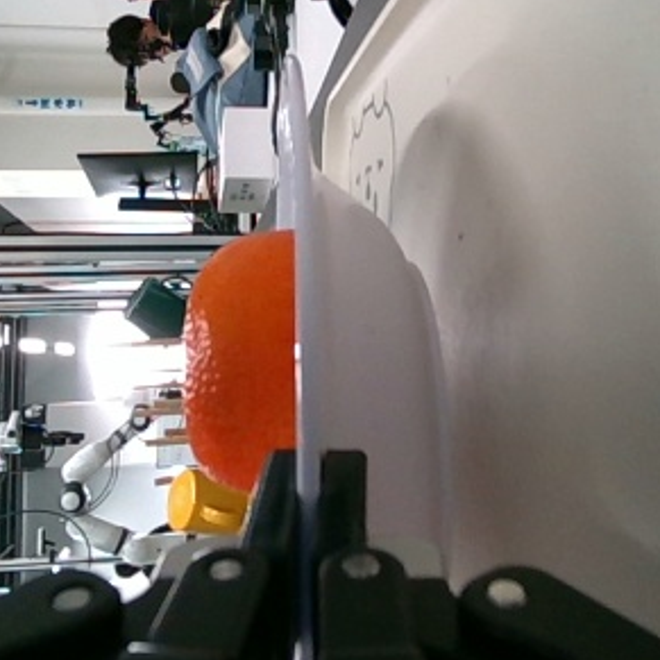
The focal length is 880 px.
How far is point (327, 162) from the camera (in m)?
0.47
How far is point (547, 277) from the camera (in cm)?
18.5
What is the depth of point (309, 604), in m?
0.13
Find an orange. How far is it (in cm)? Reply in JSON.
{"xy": [241, 300], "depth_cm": 19.5}
